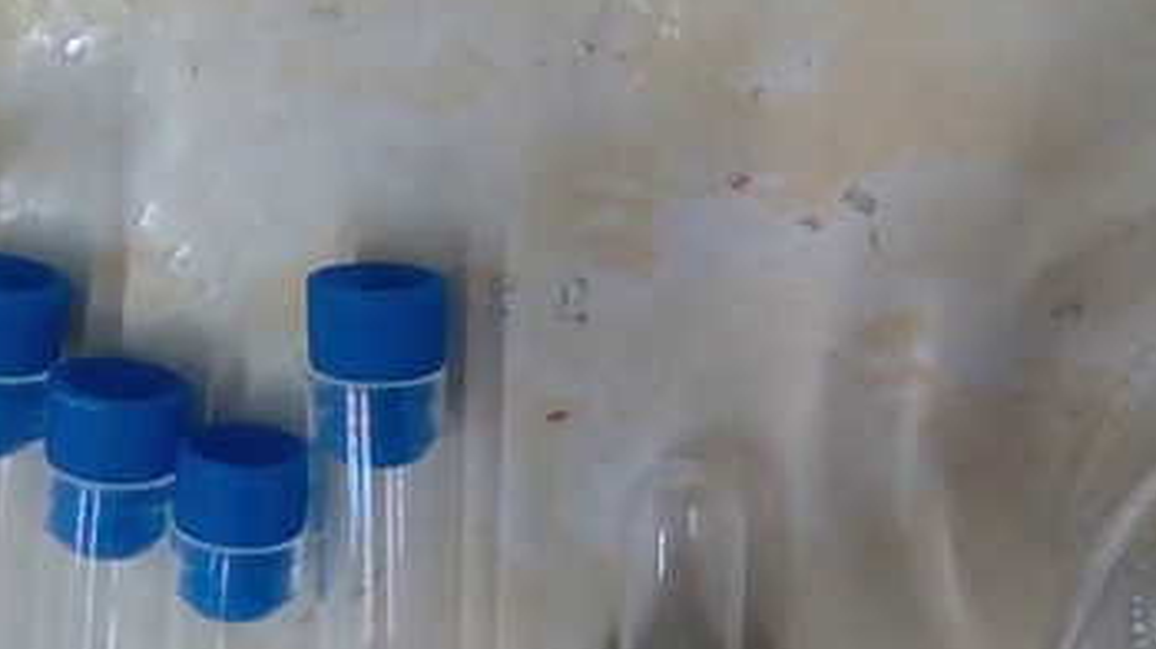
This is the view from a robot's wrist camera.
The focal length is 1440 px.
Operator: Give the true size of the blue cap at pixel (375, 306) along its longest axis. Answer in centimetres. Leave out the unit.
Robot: 1.9
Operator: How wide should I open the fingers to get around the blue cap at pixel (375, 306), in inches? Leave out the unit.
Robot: 0.5
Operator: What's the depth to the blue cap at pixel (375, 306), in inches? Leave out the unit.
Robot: 5.0
